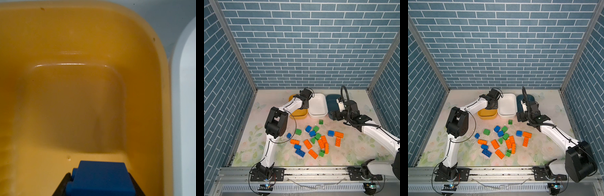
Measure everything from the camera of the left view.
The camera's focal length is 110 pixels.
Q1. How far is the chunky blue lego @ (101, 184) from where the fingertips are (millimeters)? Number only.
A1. 27

